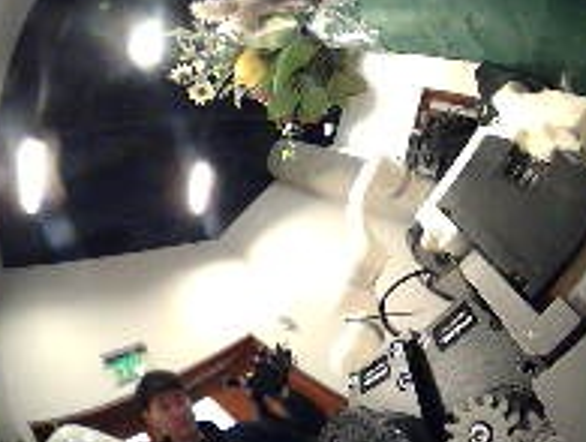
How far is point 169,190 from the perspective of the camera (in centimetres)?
246.4

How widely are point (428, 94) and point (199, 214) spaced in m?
4.101

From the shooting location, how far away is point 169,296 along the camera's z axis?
193.2 cm

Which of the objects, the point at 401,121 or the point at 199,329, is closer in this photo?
the point at 199,329

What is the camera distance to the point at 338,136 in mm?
3964

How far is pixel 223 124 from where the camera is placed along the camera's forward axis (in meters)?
2.669

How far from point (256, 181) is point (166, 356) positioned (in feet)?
8.577

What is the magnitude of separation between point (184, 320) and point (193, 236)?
4.582 ft

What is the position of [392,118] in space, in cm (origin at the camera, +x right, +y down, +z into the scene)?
(166.6, -175.3, 340.7)

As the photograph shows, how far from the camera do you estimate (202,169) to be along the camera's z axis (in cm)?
234.9

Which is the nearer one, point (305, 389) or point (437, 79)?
point (305, 389)

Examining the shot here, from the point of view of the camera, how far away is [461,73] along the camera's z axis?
8.873ft

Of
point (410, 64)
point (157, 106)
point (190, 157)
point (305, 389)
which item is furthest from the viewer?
point (410, 64)

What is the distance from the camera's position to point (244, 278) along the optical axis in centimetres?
249.6

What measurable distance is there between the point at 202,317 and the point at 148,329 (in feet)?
1.505

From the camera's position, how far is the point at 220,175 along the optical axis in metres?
2.944

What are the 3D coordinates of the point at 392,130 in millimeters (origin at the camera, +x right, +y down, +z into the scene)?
(1638, -1513, 3387)

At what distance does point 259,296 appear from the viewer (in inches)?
88.80

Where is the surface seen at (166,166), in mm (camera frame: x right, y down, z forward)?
(-1402, -559, 2331)

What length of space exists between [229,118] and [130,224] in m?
1.688

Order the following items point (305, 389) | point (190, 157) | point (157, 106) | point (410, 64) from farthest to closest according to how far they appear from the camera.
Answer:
point (410, 64) > point (190, 157) > point (157, 106) > point (305, 389)

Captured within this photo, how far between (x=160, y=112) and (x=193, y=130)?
0.442 m

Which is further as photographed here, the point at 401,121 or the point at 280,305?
the point at 401,121
